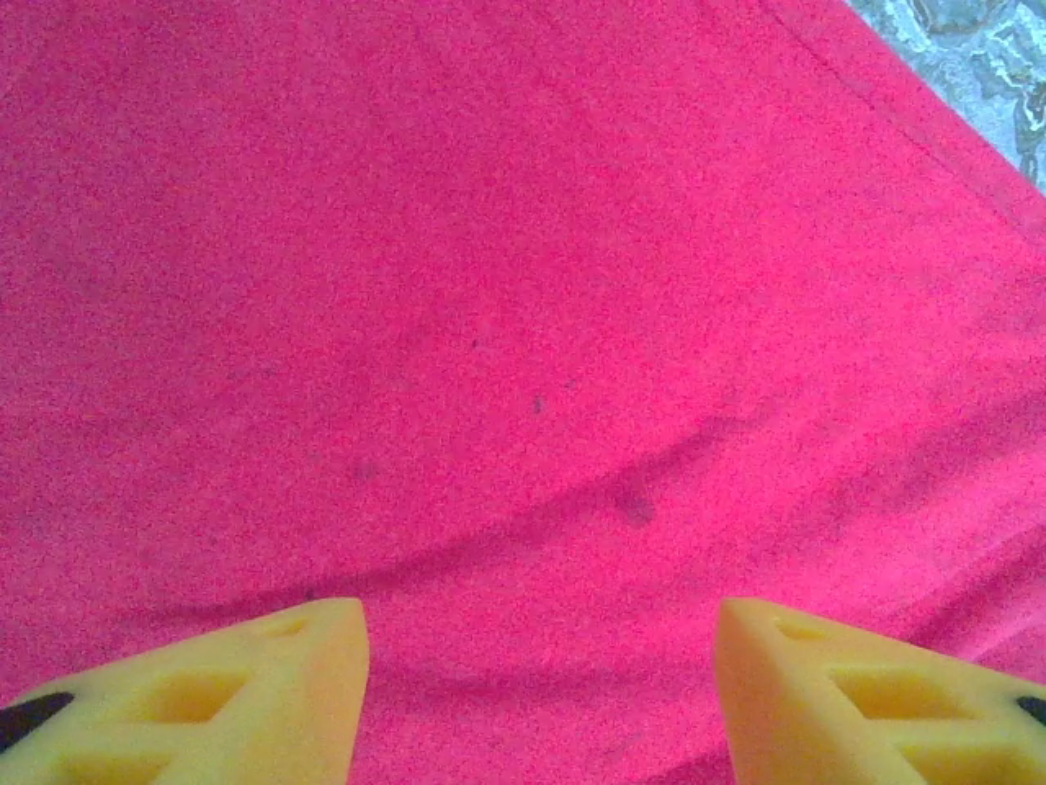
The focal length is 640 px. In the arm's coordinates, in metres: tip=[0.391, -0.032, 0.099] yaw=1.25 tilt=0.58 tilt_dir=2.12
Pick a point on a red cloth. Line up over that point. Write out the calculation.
Red cloth: at (525, 326)
Spot straight below the gripper: (420, 522)
Gap right in the picture ≈ 0.029 m
Gap up in the picture ≈ 0.053 m
Picture right, in the arm's axes = (cos(yaw), sin(yaw)) = (cos(1.25), sin(1.25)) = (0.315, 0.949)
Picture up, in the arm's axes = (-sin(yaw), cos(yaw)) = (-0.949, 0.315)
Move = gap right × picture right + gap up × picture up = 0.029 × (0.315, 0.949) + 0.053 × (-0.949, 0.315) = (-0.041, 0.044) m
Target = tip + move = (0.391, -0.032) + (-0.041, 0.044) = (0.350, 0.012) m
Length of the move = √((-0.041)² + 0.044²) = 0.060 m
Lined up to begin with (within 0.02 m)? 0.060 ≥ 0.02, so no
